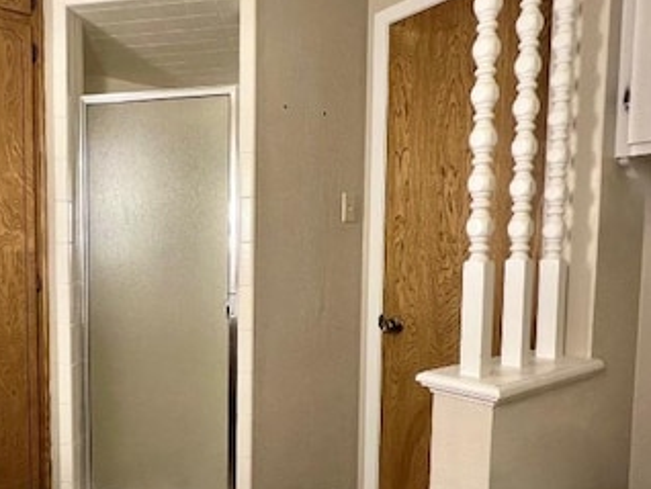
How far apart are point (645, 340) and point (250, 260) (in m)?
1.15

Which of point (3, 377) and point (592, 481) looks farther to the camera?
point (3, 377)

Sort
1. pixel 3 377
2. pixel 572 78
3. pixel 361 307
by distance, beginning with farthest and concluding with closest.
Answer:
pixel 361 307 > pixel 3 377 > pixel 572 78

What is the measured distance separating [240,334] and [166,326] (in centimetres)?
36

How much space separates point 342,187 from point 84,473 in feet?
4.98

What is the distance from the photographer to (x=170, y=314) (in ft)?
7.18

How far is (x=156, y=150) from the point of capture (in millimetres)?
2184

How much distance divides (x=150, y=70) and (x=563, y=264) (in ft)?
6.53

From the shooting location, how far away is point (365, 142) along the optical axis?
2.45m

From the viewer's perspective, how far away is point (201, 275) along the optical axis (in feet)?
7.12

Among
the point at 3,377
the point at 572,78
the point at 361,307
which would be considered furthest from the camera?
the point at 361,307

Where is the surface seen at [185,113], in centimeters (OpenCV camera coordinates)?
(-55, -50, 218)

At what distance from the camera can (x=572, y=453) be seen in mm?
1495

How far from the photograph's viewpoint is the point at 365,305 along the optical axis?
7.94ft

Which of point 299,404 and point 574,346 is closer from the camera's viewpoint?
point 574,346

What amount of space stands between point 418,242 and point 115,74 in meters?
1.60

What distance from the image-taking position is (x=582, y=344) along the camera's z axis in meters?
1.59

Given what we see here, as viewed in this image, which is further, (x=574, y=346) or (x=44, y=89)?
(x=44, y=89)

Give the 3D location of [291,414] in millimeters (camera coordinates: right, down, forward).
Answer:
(-139, 646, 2147)

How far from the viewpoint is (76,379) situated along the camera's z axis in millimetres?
2006

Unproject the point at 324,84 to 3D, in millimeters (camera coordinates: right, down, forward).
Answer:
(-31, -591, 2278)

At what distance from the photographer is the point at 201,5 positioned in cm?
211

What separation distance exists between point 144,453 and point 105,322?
0.55 m
